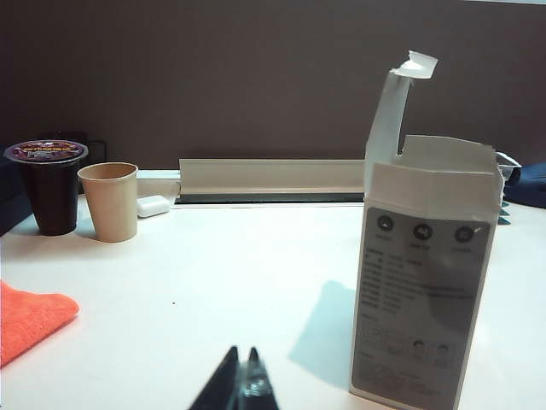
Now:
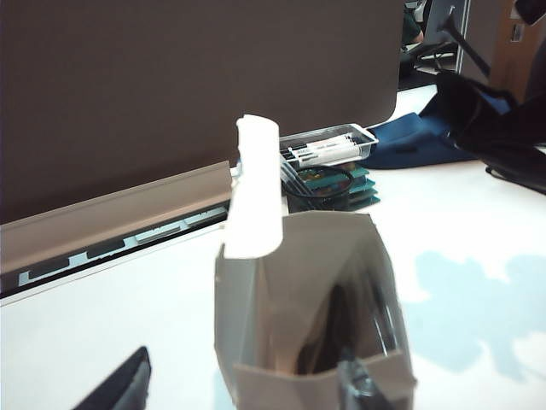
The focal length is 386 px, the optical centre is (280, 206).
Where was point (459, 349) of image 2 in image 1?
out of view
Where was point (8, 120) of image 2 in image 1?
[222, 85]
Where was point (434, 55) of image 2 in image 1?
out of view
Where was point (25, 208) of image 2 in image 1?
[209, 154]
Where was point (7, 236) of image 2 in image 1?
[193, 168]
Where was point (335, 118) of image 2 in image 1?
hidden
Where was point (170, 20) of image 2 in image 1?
[357, 33]
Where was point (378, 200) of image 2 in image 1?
[508, 223]
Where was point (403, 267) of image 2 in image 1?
[517, 272]
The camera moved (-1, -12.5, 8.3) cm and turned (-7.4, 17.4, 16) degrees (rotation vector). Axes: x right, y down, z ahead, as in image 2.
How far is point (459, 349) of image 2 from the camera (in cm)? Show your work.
Same point in image 1: out of view, so can't triangulate
Depth ≈ 37.2 cm
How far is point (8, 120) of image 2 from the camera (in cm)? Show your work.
Same point in image 1: (222, 85)
Lens distortion: small
With the camera's turn undone = (222, 85) rotated by (7.4, -17.4, -16) degrees = (41, 53)
Disparity in y = 53 − 120 = -67 px
Pixels from centre = 53 − 206 = -153 px
Depth = (focal length × move down − pixels from centre × move ahead) ÷ disparity = (386 × (-12.5) − (-153) × 8.3) ÷ (-67) = (-4825 − (-1269.9)) ÷ (-67) = -3555.1 ÷ (-67) = 53.1 cm
